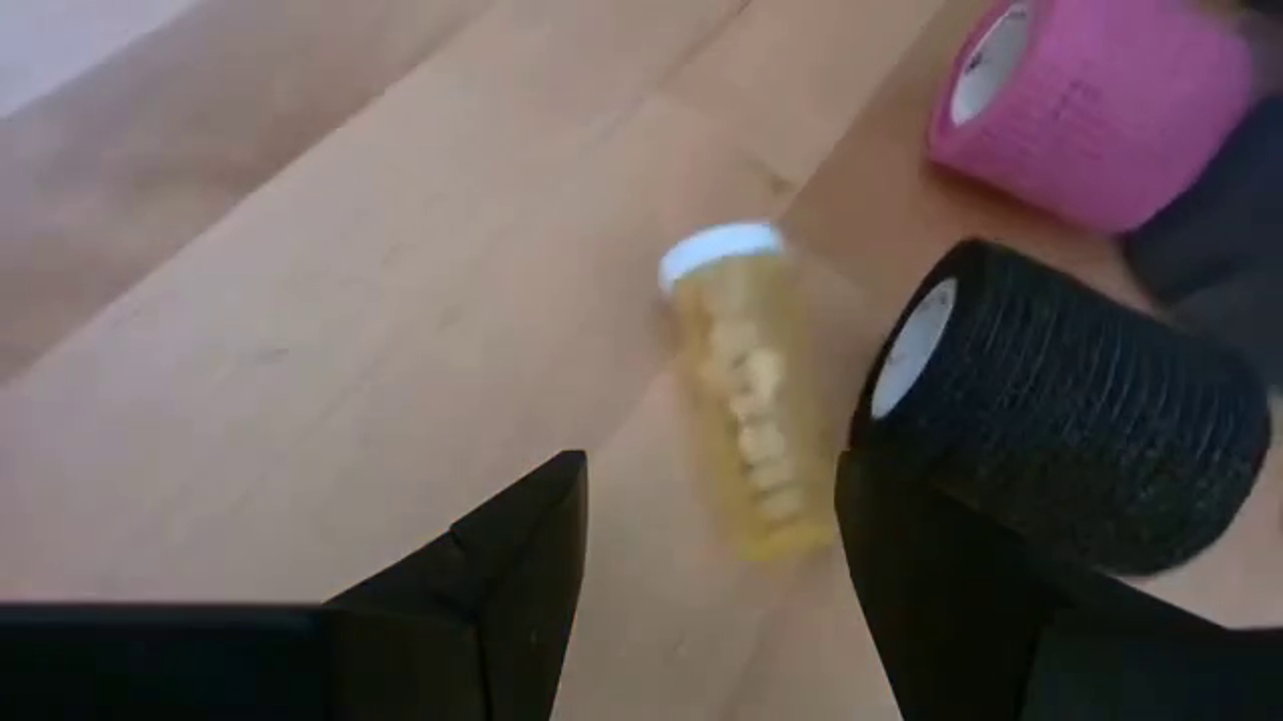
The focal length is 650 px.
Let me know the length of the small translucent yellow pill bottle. Approx. 7.0 centimetres
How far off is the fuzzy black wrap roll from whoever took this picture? Approx. 11.6 centimetres
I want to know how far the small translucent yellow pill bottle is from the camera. Approx. 14.0 centimetres
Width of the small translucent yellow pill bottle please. Approx. 2.8 centimetres
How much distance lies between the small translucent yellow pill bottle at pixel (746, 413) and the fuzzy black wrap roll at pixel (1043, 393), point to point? Approx. 5.6 centimetres
